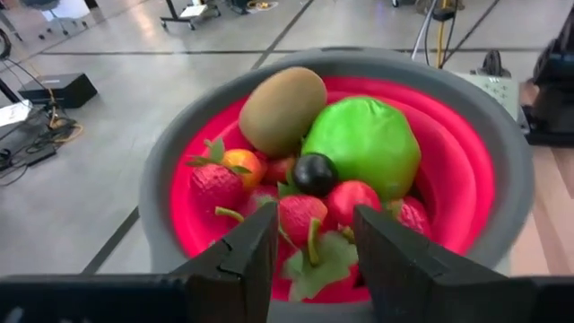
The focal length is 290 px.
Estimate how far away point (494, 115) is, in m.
0.153
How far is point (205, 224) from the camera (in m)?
0.164
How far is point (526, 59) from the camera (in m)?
2.028
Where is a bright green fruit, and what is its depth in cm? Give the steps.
Position in the image: (364, 143)
Edge pixels: (316, 117), (417, 169)
Size in the image = √((417 − 316)² + (169 − 117)²) = 114 px
Physical size ≈ 6.8 cm
Depth = focal length × physical size ÷ size in the image = 290 × 6.8 ÷ 114 = 17.3 cm
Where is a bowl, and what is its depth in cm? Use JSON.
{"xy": [502, 161], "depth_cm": 13.7}
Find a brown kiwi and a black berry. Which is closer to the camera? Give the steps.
Brown kiwi: at (280, 107), depth ≈ 19.6 cm
Black berry: at (315, 172), depth ≈ 15.1 cm
Depths: 15.1 < 19.6
Closer: black berry
